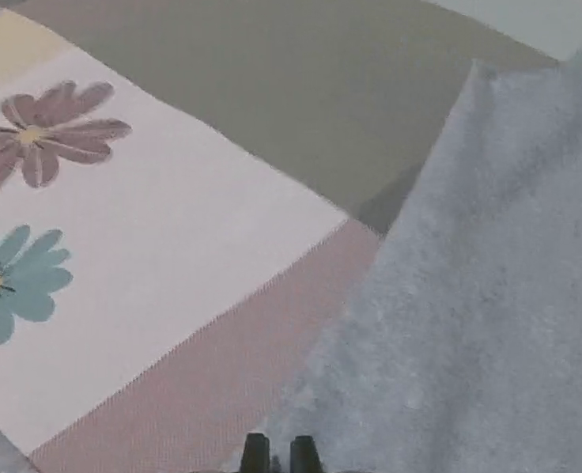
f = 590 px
In this image, the depth of the point at <357, 130> is roughly 0.311 m.
The point at <215, 465> lies at roughly 0.180 m from the camera.
Comparing the point at <561, 136> and the point at <59, 220>, the smaller distance from the camera belongs to the point at <59, 220>.
The range from the camera to the point at <541, 390> is 0.196 m.
From the lens, the point at <547, 314> is about 0.220 m away.
The vector from the point at <534, 289> to the point at <541, 390> has a length of 0.048 m.
